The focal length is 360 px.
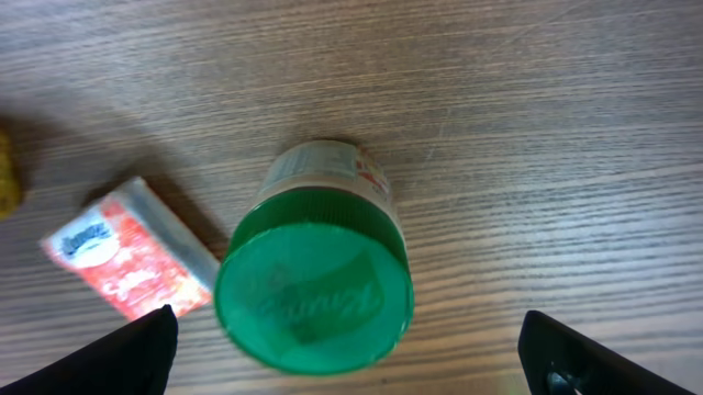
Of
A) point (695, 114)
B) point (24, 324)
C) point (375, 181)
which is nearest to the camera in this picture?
point (375, 181)

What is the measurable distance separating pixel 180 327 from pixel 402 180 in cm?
17.5

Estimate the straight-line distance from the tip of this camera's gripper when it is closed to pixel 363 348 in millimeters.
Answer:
34

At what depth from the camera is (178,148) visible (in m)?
0.179

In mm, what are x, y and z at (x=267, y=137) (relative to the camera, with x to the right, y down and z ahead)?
(-40, -29, 177)

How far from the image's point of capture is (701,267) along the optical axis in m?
0.212

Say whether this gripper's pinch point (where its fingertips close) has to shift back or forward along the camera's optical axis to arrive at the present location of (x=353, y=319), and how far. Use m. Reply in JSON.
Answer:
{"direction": "forward", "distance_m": 0.023}

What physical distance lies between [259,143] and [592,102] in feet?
0.535

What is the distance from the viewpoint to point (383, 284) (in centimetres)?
11.2

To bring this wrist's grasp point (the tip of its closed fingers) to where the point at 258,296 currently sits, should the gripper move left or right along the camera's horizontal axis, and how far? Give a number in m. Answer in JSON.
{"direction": "left", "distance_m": 0.028}

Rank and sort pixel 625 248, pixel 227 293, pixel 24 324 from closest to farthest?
pixel 227 293, pixel 625 248, pixel 24 324

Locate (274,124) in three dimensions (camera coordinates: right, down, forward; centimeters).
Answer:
(-3.6, -3.5, 17.4)

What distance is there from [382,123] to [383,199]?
51 mm

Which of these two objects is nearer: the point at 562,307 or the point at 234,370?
the point at 562,307

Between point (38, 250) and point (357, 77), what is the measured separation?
8.24 inches

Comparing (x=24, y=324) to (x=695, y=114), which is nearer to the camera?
(x=695, y=114)

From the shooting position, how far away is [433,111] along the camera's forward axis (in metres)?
0.171

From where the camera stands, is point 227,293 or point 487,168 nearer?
point 227,293

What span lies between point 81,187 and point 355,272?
0.549ft

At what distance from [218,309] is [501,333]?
0.195 meters

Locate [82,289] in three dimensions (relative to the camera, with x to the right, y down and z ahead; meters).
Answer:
(-0.165, 0.058, 0.220)

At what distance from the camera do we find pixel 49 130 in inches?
6.89

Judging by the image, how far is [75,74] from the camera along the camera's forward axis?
16.4 cm

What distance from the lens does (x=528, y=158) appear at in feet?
0.597

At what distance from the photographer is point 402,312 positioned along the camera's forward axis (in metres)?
0.117

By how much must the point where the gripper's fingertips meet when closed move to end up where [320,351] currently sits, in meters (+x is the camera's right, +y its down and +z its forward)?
(-0.010, 0.019, 0.030)

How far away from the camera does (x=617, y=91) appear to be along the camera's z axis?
0.549 feet
